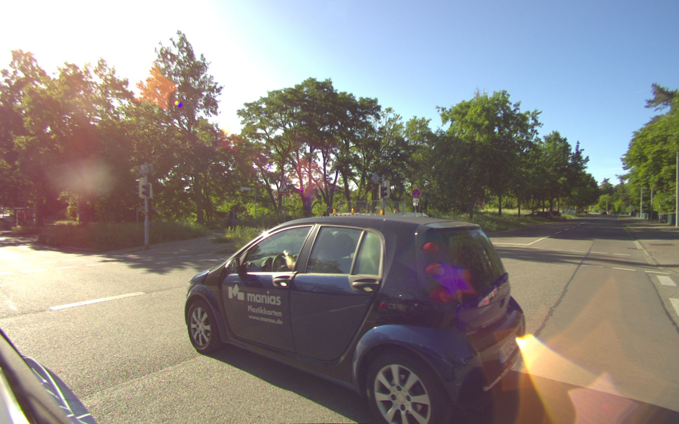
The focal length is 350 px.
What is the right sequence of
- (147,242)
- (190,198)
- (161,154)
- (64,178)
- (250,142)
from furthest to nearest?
(250,142), (190,198), (161,154), (64,178), (147,242)

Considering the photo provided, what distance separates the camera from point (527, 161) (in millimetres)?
36281

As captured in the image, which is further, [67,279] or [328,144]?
[328,144]

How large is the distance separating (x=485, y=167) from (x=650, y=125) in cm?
3267

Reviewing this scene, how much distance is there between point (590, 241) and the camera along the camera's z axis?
59.2ft

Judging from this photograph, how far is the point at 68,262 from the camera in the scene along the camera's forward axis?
37.3 ft

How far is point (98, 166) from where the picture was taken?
21.0 metres

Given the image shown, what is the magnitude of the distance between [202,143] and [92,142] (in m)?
8.06

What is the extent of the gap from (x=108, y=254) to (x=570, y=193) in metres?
65.9

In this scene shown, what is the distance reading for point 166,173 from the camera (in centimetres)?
2844

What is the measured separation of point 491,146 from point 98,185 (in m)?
27.4

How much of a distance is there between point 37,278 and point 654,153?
175 ft

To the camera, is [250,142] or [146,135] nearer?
[146,135]

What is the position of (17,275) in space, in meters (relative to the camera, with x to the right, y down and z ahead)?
(-7.81, 1.55, 8.68)

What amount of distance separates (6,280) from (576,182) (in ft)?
245

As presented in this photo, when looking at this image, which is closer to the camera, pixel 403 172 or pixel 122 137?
pixel 122 137

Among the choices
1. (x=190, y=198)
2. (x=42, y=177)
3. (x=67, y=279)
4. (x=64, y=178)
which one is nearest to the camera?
(x=67, y=279)

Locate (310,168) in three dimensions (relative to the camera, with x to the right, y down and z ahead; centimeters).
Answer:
(-264, -454, 3897)

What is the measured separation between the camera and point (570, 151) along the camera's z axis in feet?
219

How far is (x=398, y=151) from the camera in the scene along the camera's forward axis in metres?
37.4

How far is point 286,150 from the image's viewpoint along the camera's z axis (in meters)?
38.7

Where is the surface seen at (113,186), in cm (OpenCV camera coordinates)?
(-1324, -141, 2114)

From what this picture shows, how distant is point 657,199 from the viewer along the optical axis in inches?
2766
